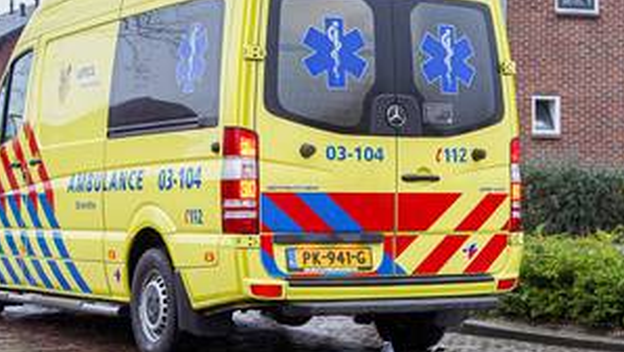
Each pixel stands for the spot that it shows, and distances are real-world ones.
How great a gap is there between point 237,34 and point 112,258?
2323mm

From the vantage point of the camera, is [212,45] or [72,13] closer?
[212,45]

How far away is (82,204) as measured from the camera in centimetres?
1077

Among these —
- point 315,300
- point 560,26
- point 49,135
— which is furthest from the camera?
point 560,26

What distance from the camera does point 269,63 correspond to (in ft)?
29.1

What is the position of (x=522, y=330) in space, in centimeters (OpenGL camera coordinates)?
(169, -123, -1119)

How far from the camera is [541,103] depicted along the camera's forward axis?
2710 cm

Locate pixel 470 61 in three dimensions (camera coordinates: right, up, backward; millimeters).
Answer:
(1070, 772, -9533)

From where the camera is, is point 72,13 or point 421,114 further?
point 72,13

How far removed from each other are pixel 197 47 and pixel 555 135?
1842cm

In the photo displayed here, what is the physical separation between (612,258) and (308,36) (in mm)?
3609

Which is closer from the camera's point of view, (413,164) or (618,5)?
(413,164)

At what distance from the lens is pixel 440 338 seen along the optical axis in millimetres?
10411

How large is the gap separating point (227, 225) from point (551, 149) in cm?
1885

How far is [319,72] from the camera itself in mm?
9011

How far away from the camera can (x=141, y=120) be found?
9974mm

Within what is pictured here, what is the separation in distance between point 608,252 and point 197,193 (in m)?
3.84

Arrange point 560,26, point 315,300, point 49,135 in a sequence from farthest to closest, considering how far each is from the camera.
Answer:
point 560,26, point 49,135, point 315,300

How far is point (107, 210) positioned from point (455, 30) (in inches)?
114

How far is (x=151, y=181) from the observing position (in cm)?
975

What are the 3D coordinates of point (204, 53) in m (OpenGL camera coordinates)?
(-0.70, 0.80, -9.27)

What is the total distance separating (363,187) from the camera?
906 centimetres

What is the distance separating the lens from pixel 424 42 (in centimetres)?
932
